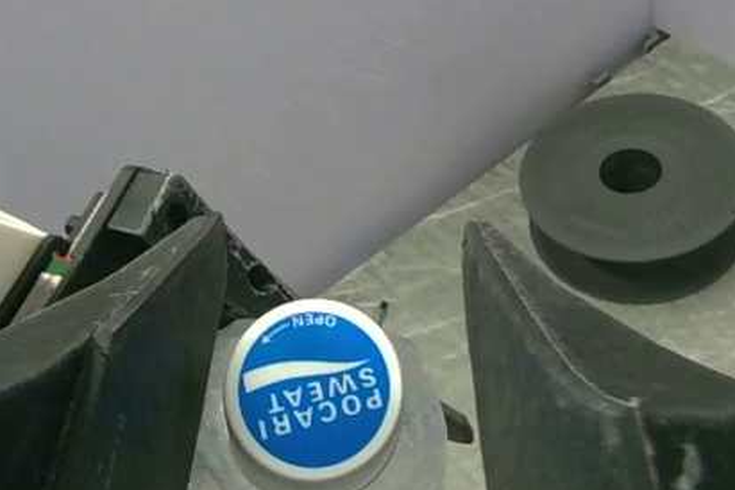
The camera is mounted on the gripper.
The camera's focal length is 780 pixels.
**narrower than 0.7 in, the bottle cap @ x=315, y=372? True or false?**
False

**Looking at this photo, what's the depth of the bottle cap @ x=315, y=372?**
4.9 in

